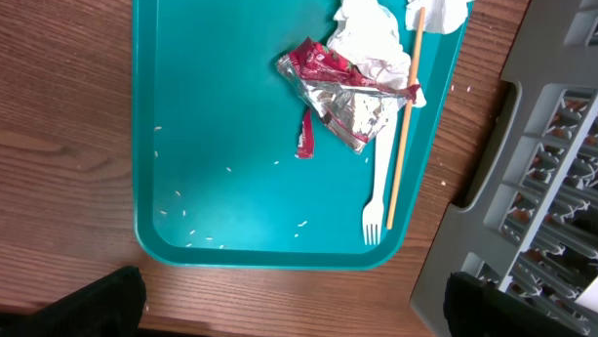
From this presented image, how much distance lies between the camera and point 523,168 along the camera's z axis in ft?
1.050

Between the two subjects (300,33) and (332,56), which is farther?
(300,33)

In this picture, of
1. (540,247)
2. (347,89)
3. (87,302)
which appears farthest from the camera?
(540,247)

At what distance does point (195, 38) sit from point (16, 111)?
0.173m

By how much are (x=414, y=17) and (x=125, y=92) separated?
11.08 inches

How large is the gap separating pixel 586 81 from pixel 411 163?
16.4cm

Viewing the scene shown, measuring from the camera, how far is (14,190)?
299 millimetres

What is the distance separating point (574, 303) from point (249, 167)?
419 millimetres

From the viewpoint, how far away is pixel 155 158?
0.310m

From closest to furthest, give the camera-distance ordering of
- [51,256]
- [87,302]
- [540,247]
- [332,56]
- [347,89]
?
[87,302] < [332,56] < [347,89] < [51,256] < [540,247]

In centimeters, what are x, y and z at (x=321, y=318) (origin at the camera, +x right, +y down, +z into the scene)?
(3.0, 20.3, 42.5)

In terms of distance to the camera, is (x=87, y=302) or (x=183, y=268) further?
(x=183, y=268)

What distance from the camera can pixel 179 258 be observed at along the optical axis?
338 mm

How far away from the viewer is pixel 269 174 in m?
0.337

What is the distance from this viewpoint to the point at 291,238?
368 mm

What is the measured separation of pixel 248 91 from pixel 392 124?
0.507ft

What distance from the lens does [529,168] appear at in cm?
31.4

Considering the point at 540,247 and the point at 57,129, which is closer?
the point at 57,129

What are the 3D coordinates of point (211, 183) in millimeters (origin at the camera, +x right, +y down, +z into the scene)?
(-91, 15, 328)

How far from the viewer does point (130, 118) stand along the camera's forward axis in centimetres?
29.7

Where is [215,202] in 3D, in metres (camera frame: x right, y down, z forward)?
(-0.089, 0.036, 0.336)

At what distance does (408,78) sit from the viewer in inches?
12.76

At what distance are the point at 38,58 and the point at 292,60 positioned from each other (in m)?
0.218
